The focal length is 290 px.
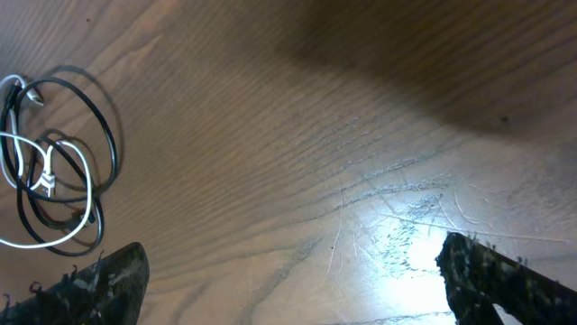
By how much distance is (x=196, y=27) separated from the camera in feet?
0.64

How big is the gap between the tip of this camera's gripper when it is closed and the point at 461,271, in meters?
0.05

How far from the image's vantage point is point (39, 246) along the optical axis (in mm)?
324

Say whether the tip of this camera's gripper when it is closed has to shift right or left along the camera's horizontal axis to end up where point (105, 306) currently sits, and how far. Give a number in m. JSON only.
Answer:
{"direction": "left", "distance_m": 0.047}

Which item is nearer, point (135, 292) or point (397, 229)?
point (135, 292)

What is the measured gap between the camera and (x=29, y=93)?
0.29m

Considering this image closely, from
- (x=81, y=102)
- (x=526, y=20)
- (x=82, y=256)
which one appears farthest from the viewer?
(x=82, y=256)

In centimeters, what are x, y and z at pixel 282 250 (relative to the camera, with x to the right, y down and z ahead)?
(-0.2, 6.3, 20.5)

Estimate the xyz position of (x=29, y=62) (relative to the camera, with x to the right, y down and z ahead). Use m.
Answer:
(-0.250, -0.096, 0.282)

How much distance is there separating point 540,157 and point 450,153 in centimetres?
3.7

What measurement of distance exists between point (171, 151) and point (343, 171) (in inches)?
5.32

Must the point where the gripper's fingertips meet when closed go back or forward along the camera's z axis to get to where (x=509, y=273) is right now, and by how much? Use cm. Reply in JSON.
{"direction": "back", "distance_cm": 2.3}

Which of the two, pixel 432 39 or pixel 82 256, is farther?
pixel 82 256

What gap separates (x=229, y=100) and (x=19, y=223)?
358 millimetres

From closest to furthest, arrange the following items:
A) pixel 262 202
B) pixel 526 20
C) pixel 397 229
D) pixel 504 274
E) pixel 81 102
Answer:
pixel 504 274, pixel 526 20, pixel 397 229, pixel 262 202, pixel 81 102

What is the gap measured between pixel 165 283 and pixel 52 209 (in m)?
0.17

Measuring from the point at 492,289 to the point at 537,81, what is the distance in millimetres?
106

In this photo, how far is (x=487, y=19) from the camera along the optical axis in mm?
131

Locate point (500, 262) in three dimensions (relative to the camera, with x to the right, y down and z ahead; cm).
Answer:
(5.6, 2.7, 7.6)

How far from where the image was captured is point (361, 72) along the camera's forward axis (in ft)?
0.52

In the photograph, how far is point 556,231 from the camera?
137 millimetres

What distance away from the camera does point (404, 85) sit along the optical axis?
5.95 inches

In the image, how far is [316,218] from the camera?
18.9 cm

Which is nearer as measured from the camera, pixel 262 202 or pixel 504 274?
pixel 504 274

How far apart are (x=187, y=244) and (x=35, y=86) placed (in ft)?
0.73

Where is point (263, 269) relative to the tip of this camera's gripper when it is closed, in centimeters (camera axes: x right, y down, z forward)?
(-1.6, 4.5, 12.1)

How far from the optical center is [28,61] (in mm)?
282
